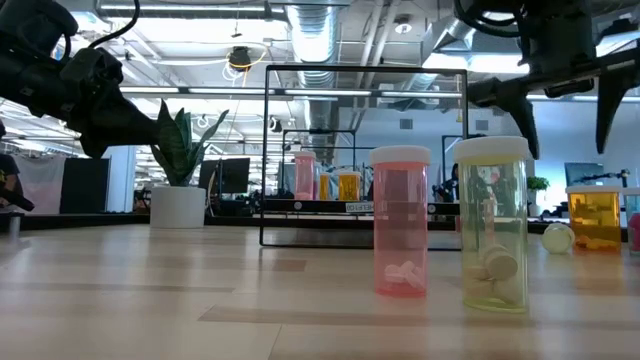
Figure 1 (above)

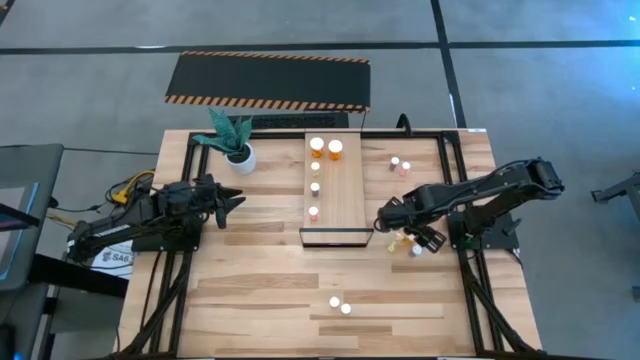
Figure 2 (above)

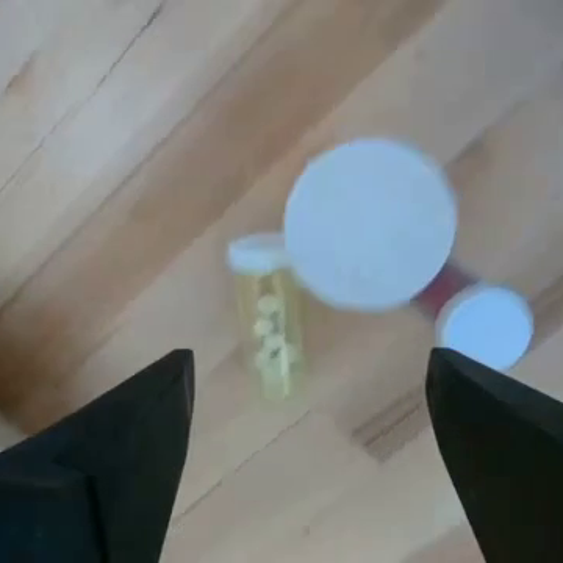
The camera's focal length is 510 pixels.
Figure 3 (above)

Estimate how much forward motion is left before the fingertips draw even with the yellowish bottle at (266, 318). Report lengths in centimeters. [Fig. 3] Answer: 10.0 cm
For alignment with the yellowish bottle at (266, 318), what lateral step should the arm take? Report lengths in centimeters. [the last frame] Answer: 1.2 cm to the left
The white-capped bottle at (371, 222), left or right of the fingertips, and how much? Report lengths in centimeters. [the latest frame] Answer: 1.6 cm to the right
